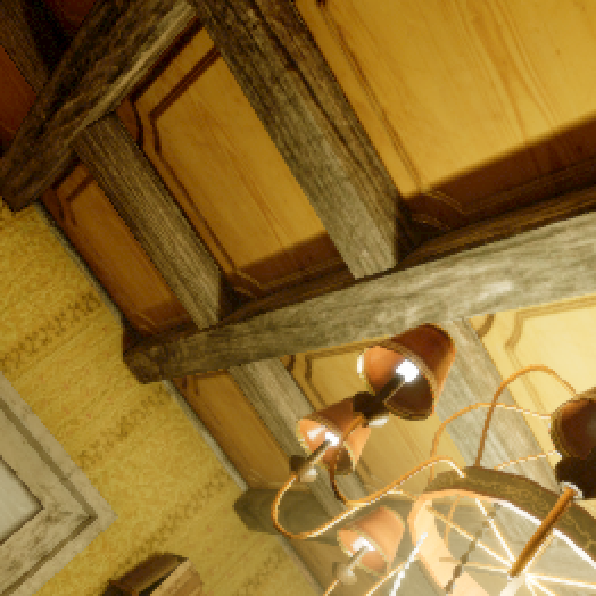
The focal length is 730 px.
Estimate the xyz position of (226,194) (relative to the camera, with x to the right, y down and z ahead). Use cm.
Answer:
(-21, -27, 214)

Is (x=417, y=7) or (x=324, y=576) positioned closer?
(x=417, y=7)

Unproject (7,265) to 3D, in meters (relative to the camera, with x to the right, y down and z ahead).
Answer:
(-1.14, -0.11, 2.89)

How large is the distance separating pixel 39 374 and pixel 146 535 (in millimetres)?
811

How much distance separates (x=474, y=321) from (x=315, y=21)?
0.74m

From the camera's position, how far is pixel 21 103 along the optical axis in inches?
105

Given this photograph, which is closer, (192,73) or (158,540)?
(192,73)

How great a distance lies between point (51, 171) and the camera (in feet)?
8.49

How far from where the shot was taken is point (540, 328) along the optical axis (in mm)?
1622

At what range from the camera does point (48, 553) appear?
273 cm

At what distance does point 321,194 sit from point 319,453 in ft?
1.92

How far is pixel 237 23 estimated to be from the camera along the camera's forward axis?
1586 millimetres

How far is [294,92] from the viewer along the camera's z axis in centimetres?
159

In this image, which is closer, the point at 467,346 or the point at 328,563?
the point at 467,346

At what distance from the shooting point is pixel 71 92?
7.03 ft

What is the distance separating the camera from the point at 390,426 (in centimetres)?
222

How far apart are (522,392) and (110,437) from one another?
6.02 feet

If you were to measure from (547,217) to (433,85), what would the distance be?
0.35m

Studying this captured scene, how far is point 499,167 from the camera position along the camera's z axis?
1.48 meters

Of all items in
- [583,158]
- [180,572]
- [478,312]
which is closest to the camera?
[583,158]

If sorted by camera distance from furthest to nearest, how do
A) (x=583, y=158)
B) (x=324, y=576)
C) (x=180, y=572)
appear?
(x=324, y=576)
(x=180, y=572)
(x=583, y=158)

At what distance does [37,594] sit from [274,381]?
1.32 meters

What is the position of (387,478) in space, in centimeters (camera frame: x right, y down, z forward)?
(30, 62, 241)
